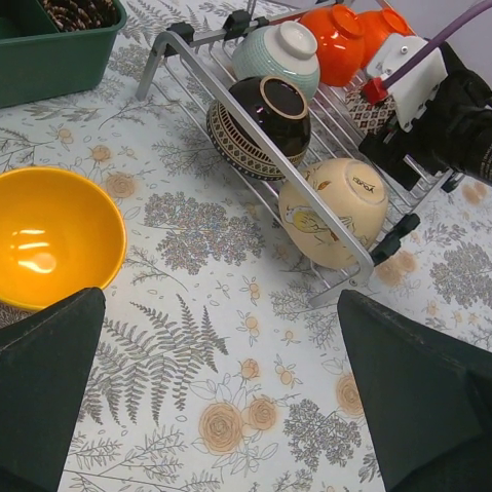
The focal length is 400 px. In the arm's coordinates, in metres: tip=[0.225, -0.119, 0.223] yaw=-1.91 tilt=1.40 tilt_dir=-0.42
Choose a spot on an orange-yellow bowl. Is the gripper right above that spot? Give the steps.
Orange-yellow bowl: at (41, 236)
Spot straight below the gripper: (108, 388)
Gap right in the image ~ -0.071 m
Gap up in the image ~ 0.105 m
Image right, in the arm's axes = (cos(yaw), sin(yaw)) = (cos(-1.91), sin(-1.91)) = (-0.333, -0.943)
Image up, in the arm's axes = (-sin(yaw), cos(yaw)) = (0.943, -0.333)
Move = gap right * image right + gap up * image up = -0.071 * (-0.333, -0.943) + 0.105 * (0.943, -0.333) = (0.123, 0.032) m
Target = tip + move = (0.225, -0.119) + (0.123, 0.032) = (0.348, -0.087) m
Distance to move = sqrt(0.123**2 + 0.032**2) = 0.127 m
Lined up (within 0.02 m)? 0.127 >= 0.02, so no
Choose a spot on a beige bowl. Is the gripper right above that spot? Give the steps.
Beige bowl: at (349, 185)
Spot straight below the gripper: (108, 388)
Gap right in the image ~ 0.165 m
Gap up in the image ~ 0.169 m
Image right, in the arm's axes = (cos(yaw), sin(yaw)) = (cos(-1.91), sin(-1.91)) = (-0.333, -0.943)
Image up, in the arm's axes = (-sin(yaw), cos(yaw)) = (0.943, -0.333)
Move = gap right * image right + gap up * image up = 0.165 * (-0.333, -0.943) + 0.169 * (0.943, -0.333) = (0.104, -0.212) m
Target = tip + move = (0.225, -0.119) + (0.104, -0.212) = (0.329, -0.331) m
Distance to move = sqrt(0.104**2 + (-0.212)**2) = 0.236 m
Lined up (within 0.02 m)? 0.236 >= 0.02, so no
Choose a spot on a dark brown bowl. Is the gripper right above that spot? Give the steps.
Dark brown bowl: at (274, 103)
Spot straight below the gripper: (108, 388)
Gap right in the image ~ 0.094 m
Gap up in the image ~ 0.242 m
Image right, in the arm's axes = (cos(yaw), sin(yaw)) = (cos(-1.91), sin(-1.91)) = (-0.333, -0.943)
Image up, in the arm's axes = (-sin(yaw), cos(yaw)) = (0.943, -0.333)
Move = gap right * image right + gap up * image up = 0.094 * (-0.333, -0.943) + 0.242 * (0.943, -0.333) = (0.197, -0.169) m
Target = tip + move = (0.225, -0.119) + (0.197, -0.169) = (0.422, -0.288) m
Distance to move = sqrt(0.197**2 + (-0.169)**2) = 0.260 m
Lined up (within 0.02 m)? 0.260 >= 0.02, so no
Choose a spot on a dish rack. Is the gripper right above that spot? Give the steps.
Dish rack: at (196, 59)
Spot straight below the gripper: (108, 388)
Gap right in the image ~ 0.019 m
Gap up in the image ~ 0.273 m
Image right, in the arm's axes = (cos(yaw), sin(yaw)) = (cos(-1.91), sin(-1.91)) = (-0.333, -0.943)
Image up, in the arm's axes = (-sin(yaw), cos(yaw)) = (0.943, -0.333)
Move = gap right * image right + gap up * image up = 0.019 * (-0.333, -0.943) + 0.273 * (0.943, -0.333) = (0.251, -0.109) m
Target = tip + move = (0.225, -0.119) + (0.251, -0.109) = (0.476, -0.228) m
Distance to move = sqrt(0.251**2 + (-0.109)**2) = 0.274 m
Lined up (within 0.02 m)? 0.274 >= 0.02, so no
